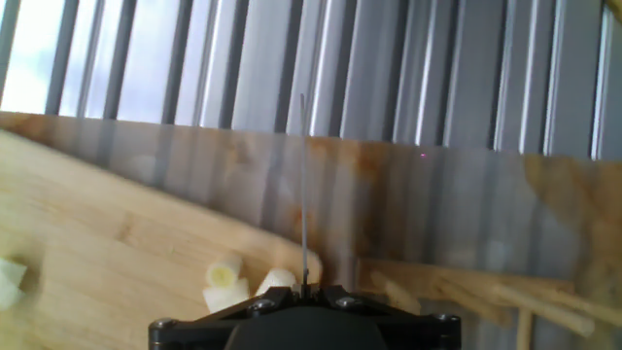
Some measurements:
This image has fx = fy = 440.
Give the depth of point [360, 272] relative to the camera. In centimetres, please. The depth of point [360, 272] is 31.7 cm.
Give the depth of point [224, 101] relative to the camera. In centimetres, please. The depth of point [224, 101] is 32.0 cm.
Give the depth of point [238, 262] relative to the camera. In centimetres, please. The depth of point [238, 262] is 28.5 cm.
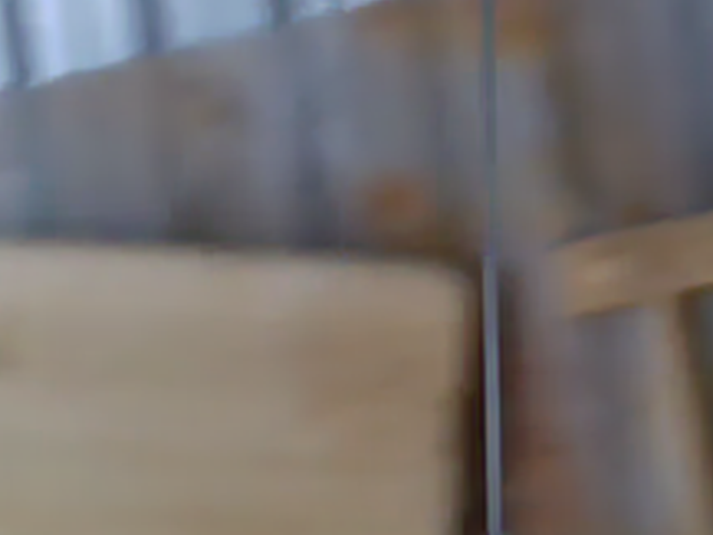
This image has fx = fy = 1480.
Give the depth of point [570, 490] relative to the camera. In centimetres, please. The depth of point [570, 490] is 44.0 cm.
Give the depth of point [254, 264] relative to the camera. In centimetres, please. The depth of point [254, 264] is 43.0 cm.
Give the depth of point [576, 303] relative to the camera. In centimetres, please. The depth of point [576, 303] is 43.3 cm.
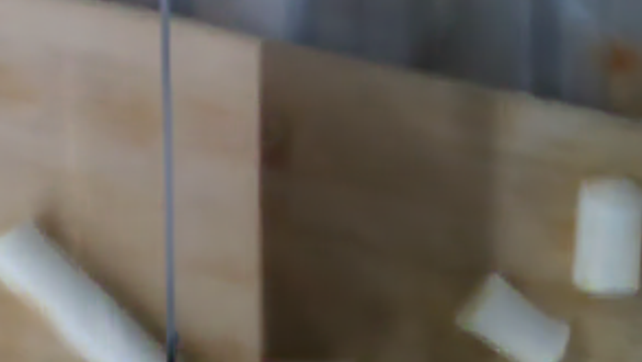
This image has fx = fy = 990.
Give the depth of point [321, 255] relative to the camera. In centimetres, please. The depth of point [321, 255] is 31.7 cm.
Give the depth of point [128, 9] relative to the camera. In centimetres, please. The depth of point [128, 9] is 30.2 cm.
Give the depth of point [294, 323] relative to the camera. In centimetres, please. The depth of point [294, 323] is 31.8 cm.
